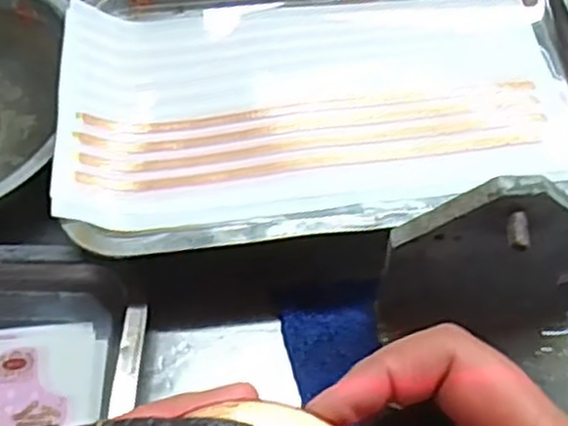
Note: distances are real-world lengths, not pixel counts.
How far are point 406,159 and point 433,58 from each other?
0.272ft

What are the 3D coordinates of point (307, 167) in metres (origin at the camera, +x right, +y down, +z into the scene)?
(0.013, -0.025, 0.408)

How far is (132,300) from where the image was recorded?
15.50 inches

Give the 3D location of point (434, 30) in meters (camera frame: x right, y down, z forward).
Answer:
(0.093, -0.112, 0.461)

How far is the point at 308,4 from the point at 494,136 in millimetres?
148

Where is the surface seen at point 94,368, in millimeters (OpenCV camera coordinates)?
(-98, 81, 385)

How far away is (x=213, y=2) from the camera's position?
47.5cm

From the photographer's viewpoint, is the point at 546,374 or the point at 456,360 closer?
the point at 456,360

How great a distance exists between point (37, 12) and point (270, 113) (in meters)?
0.176

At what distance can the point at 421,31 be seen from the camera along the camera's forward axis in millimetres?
460

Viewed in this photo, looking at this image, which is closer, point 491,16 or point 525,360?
point 525,360

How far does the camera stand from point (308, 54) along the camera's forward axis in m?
0.450

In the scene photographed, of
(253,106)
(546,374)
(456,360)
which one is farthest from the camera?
(253,106)

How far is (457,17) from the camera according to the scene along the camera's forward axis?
1.534ft

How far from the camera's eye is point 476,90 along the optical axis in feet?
1.410

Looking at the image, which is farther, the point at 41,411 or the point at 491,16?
the point at 491,16

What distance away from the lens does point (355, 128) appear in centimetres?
41.9

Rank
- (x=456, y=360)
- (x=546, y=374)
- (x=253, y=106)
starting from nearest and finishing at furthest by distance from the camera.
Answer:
(x=456, y=360)
(x=546, y=374)
(x=253, y=106)

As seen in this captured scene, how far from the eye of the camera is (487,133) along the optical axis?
413mm

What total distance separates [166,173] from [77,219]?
0.183ft

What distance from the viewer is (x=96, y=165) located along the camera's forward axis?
392mm

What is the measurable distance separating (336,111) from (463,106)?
0.072 metres

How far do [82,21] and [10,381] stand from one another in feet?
0.685
